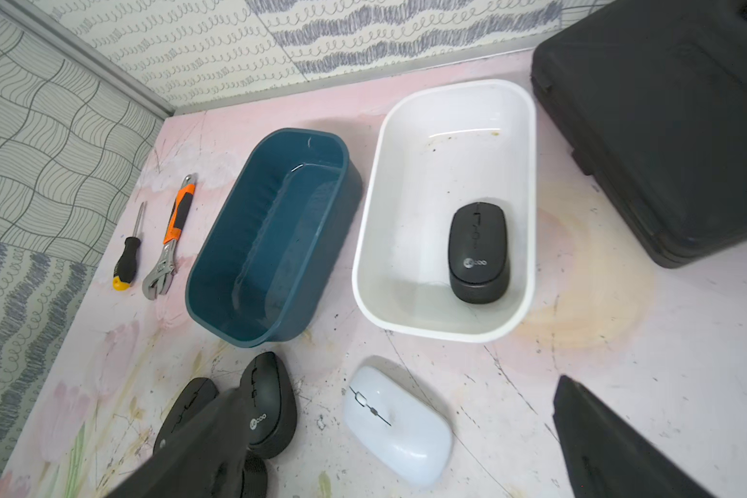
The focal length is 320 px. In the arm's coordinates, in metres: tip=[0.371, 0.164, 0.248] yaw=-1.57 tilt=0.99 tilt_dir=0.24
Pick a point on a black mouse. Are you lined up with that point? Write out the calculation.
Black mouse: pixel (266, 388)
Spot straight below the gripper: (490, 403)
Gap right in the image ≈ -0.226 m
Gap up in the image ≈ 0.012 m
Image right, in the arm's axes = (cos(yaw), sin(yaw)) = (cos(-1.57), sin(-1.57)) = (0.001, -1.000)
Image up, in the arm's axes = (-sin(yaw), cos(yaw)) = (1.000, 0.001)
Move = gap right · image right + gap up · image up = -0.226 · (0.001, -1.000) + 0.012 · (1.000, 0.001) = (0.012, 0.226) m
New position = tip + move = (0.371, 0.164) + (0.012, 0.226) = (0.383, 0.390) m
Length of the move = √(0.012² + 0.226²) = 0.226 m
Lined up (within 0.02 m)? 0.226 ≥ 0.02, so no
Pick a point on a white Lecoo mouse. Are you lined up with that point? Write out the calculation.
White Lecoo mouse: pixel (391, 422)
Spot straight below the gripper: (490, 403)
Gap right in the image ≈ -0.085 m
Gap up in the image ≈ -0.014 m
Image right, in the arm's axes = (cos(yaw), sin(yaw)) = (cos(-1.57), sin(-1.57)) = (0.001, -1.000)
Image up, in the arm's axes = (-sin(yaw), cos(yaw)) = (1.000, 0.001)
Move = gap right · image right + gap up · image up = -0.085 · (0.001, -1.000) + (-0.014) · (1.000, 0.001) = (-0.014, 0.085) m
New position = tip + move = (0.371, 0.164) + (-0.014, 0.085) = (0.357, 0.249) m
Length of the move = √((-0.014)² + 0.085²) = 0.086 m
Lined up (within 0.02 m)? 0.086 ≥ 0.02, so no
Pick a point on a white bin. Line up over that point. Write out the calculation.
White bin: pixel (456, 143)
Spot straight below the gripper: (490, 403)
Gap right in the image ≈ -0.007 m
Gap up in the image ≈ 0.263 m
Image right, in the arm's axes = (cos(yaw), sin(yaw)) = (cos(-1.57), sin(-1.57)) = (0.001, -1.000)
Image up, in the arm's axes = (-sin(yaw), cos(yaw)) = (1.000, 0.001)
Move = gap right · image right + gap up · image up = -0.007 · (0.001, -1.000) + 0.263 · (1.000, 0.001) = (0.263, 0.007) m
New position = tip + move = (0.371, 0.164) + (0.263, 0.007) = (0.634, 0.171) m
Length of the move = √(0.263² + 0.007²) = 0.263 m
Already lined up (within 0.02 m)? 0.263 ≥ 0.02, so no
